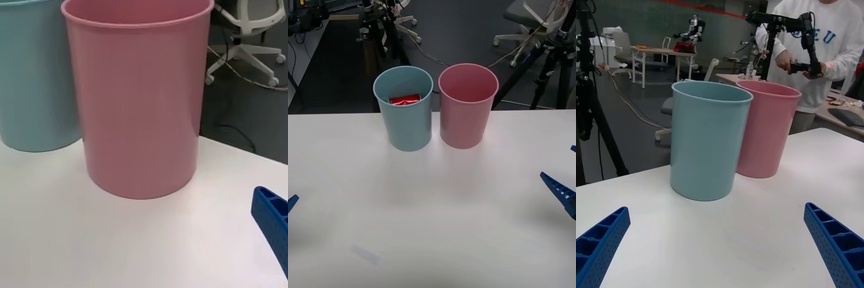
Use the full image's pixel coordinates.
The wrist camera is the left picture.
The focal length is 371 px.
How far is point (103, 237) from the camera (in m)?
0.40
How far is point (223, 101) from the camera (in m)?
2.31
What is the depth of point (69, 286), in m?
0.35
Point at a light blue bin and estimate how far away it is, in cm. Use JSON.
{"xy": [21, 61], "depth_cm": 46.4}
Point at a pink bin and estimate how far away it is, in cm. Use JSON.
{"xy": [140, 84], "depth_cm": 36.4}
